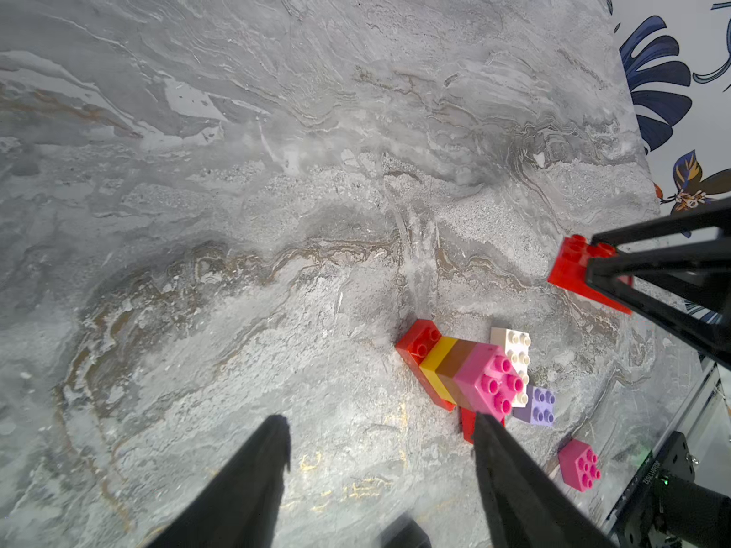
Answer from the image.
Operator: Can the hand, opened 52 mm, get around the pink brick seen at (579, 469)? True or false?
Robot: true
Operator: Guess how far the lilac brick seen at (537, 412) is from the lens. A rough figure will do.
Robot: The lilac brick seen at (537, 412) sits about 288 mm away.
